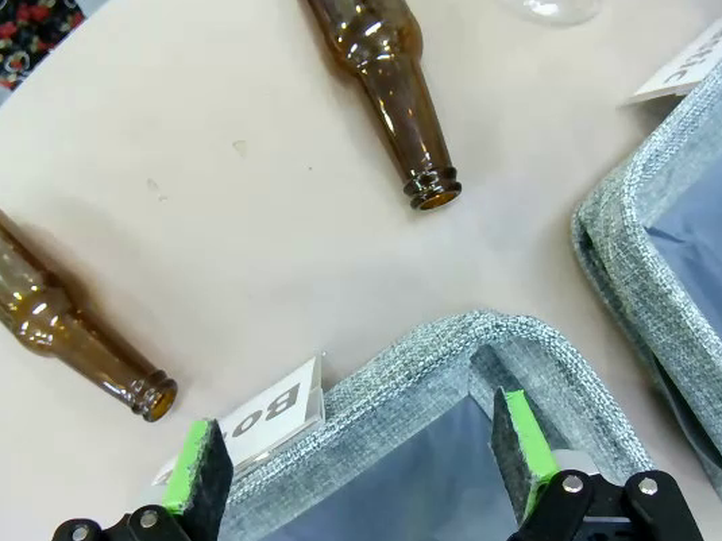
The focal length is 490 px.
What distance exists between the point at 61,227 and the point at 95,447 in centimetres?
14.4

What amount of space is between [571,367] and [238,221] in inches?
7.40

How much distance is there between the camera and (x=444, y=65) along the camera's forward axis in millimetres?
267

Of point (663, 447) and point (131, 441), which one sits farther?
point (131, 441)

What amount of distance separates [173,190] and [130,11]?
0.158m

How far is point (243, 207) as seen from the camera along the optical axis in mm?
267

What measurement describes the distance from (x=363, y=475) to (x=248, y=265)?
0.128 meters

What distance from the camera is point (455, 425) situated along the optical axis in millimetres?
235

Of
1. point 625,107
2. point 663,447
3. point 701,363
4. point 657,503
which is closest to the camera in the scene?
point 657,503

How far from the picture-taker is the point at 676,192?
0.756ft

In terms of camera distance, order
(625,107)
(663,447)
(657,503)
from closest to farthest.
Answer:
1. (657,503)
2. (663,447)
3. (625,107)

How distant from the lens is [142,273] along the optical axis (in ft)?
0.883

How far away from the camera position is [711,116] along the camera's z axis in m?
0.177

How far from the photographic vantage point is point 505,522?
227mm

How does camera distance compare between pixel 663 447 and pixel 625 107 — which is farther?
pixel 625 107

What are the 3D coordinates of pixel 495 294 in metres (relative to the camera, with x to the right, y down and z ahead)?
(0.070, 0.012, 0.247)

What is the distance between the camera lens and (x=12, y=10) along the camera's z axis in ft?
2.440

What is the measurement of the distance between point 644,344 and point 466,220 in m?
0.114

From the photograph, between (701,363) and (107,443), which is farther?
(107,443)

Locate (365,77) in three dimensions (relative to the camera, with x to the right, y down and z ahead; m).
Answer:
(0.003, -0.097, 0.232)

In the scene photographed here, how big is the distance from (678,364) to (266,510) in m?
0.214

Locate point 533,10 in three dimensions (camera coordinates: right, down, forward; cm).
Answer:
(11.0, -16.5, 26.7)

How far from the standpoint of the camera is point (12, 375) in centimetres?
27.1
